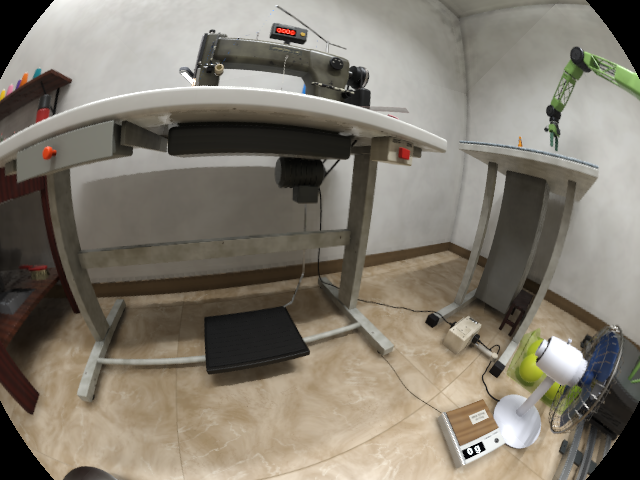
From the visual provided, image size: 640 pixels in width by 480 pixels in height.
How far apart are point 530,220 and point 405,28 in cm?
151.2

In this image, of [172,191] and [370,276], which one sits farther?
[370,276]

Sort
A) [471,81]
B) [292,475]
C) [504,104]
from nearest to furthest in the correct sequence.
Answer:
[292,475], [504,104], [471,81]

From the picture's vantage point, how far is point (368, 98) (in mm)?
521

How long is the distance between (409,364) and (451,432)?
326 mm

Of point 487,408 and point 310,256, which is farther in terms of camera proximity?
point 310,256

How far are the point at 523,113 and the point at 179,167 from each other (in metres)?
2.359

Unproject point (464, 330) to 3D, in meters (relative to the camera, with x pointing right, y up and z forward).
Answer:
(0.593, -0.371, 0.693)

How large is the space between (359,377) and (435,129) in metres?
1.666

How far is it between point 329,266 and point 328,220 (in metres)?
0.285

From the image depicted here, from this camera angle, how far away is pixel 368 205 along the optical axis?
756 mm

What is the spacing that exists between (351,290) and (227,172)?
752mm

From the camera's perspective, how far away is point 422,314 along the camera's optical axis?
949 mm

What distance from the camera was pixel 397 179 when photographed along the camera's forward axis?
1318 millimetres

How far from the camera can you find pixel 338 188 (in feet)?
3.792

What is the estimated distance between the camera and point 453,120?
1395 mm

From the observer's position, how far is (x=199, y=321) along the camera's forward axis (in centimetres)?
78.0

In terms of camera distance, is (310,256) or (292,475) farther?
(310,256)

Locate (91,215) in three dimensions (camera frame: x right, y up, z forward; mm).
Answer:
(-1097, 118, 611)

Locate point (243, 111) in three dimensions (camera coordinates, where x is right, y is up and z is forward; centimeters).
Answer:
(-12.9, 21.7, 30.5)

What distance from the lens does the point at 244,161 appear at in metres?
0.900

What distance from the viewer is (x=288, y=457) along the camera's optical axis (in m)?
0.336

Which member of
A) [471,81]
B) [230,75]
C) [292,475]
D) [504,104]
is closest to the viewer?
[292,475]
